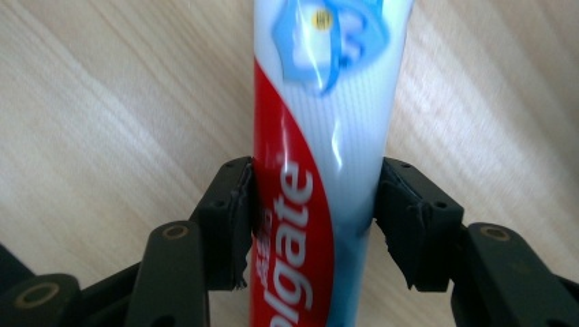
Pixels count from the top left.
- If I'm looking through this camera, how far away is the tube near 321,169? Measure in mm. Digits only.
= 73
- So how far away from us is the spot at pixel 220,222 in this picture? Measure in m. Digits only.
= 0.067
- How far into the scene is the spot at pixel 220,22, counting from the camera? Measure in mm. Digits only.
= 104
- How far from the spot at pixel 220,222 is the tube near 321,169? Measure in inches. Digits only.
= 1.1
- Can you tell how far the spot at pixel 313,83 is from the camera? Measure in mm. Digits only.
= 69
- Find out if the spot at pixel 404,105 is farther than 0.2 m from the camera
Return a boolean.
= False
